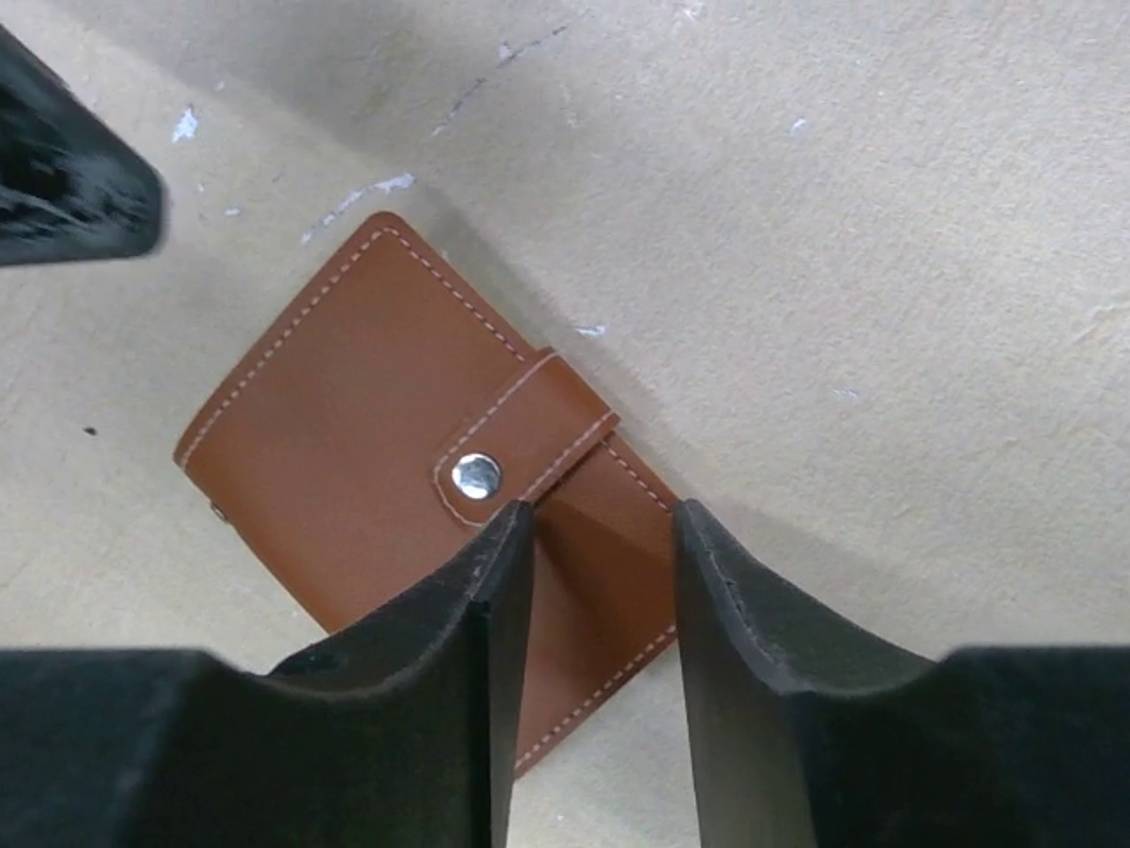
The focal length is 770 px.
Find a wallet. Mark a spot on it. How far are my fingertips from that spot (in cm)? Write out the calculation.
Where the fingertips would meet: pixel (601, 515), depth: about 15.0 cm
Wallet: pixel (389, 423), depth: about 16.1 cm
Forward = object depth - fingertip depth = 16.1 - 15.0 = 1.1 cm
Right of the fingertips: about -4.5 cm
Down from the fingertips: about -1.8 cm
Total distance = sqrt(forward^2 + right^2 + down^2) = sqrt(1.1^2 + (-4.5)^2 + (-1.8)^2) = 5.0 cm
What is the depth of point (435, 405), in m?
0.159
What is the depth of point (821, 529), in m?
0.162
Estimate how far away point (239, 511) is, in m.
0.169
